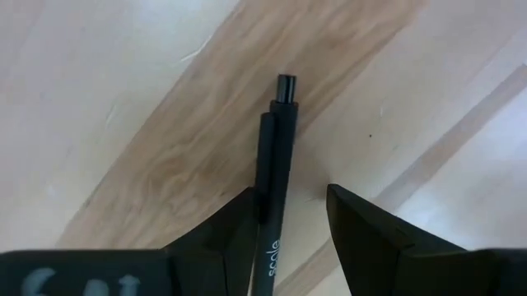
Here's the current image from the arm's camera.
Question: Operator question: how far should I jog the arm left/right and up/down to center on the black pen at pixel [278, 131]?
Answer: Left: 0.6 centimeters, then up: 3.1 centimeters

